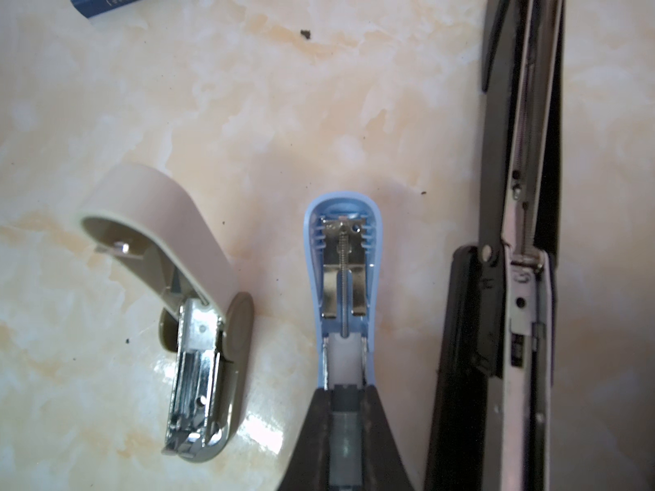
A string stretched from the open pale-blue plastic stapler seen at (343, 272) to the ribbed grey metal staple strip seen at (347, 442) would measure 2.3 inches.
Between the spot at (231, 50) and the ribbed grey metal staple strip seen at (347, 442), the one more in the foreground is the ribbed grey metal staple strip seen at (347, 442).
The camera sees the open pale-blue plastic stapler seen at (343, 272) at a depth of 4.2 inches.
